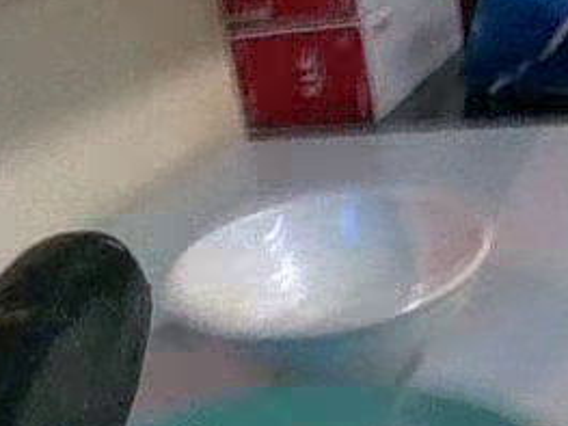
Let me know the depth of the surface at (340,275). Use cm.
46.3 cm

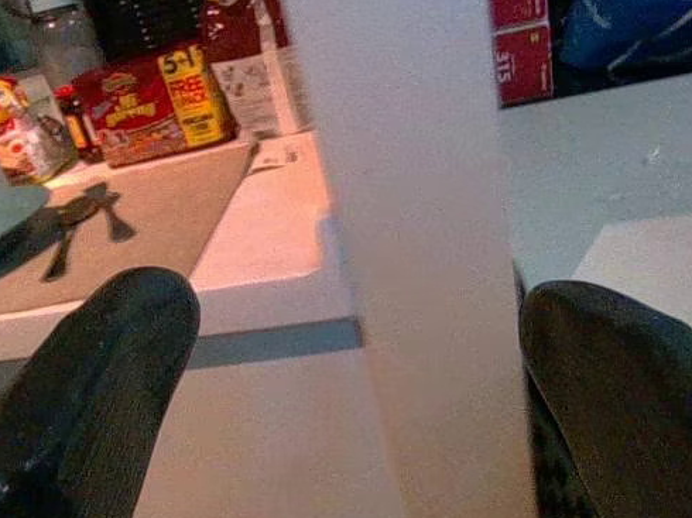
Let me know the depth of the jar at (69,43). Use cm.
76.0 cm

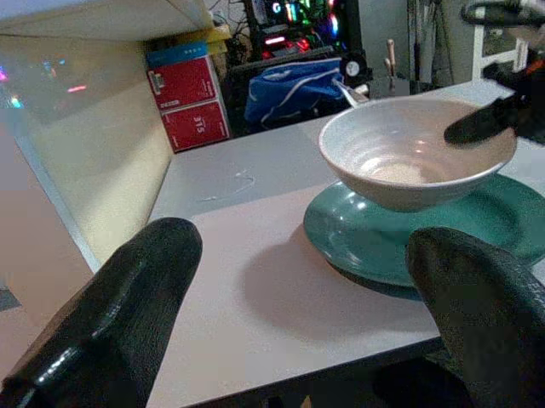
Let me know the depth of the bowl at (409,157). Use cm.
36.5 cm

